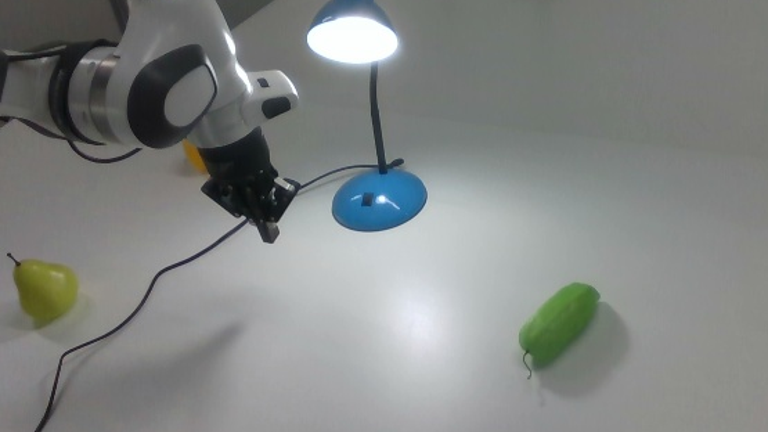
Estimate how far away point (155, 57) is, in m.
0.80
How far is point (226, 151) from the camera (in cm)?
92.8
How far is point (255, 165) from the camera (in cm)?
95.6
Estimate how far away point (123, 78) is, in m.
0.78
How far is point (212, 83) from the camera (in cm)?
84.1
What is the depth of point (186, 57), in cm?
81.4
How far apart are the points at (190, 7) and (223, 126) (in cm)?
13.8
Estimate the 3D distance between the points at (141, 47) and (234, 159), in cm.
18.4
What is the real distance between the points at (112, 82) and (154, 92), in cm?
4.0
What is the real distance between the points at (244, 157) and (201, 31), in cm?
16.3
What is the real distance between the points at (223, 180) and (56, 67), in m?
0.22
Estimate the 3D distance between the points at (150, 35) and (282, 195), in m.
0.26
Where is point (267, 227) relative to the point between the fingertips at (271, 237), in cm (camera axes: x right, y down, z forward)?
0.0, -1.4, -2.3
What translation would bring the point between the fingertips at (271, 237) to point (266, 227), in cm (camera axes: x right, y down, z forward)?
-0.2, -1.4, -2.6
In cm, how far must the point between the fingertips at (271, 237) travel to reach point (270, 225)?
3.5
